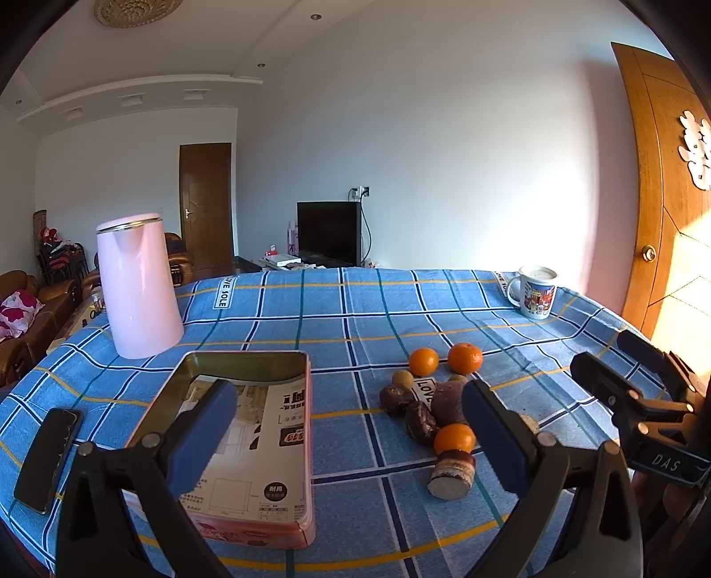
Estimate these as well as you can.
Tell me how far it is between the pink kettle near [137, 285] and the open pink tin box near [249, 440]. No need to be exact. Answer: around 0.28m
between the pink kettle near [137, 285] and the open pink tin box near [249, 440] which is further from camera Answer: the pink kettle
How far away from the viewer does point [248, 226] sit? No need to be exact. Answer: around 3.75m
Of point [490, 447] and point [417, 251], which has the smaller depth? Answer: point [490, 447]
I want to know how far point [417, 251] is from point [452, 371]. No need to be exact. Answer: around 1.38m
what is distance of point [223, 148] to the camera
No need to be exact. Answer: around 3.59m
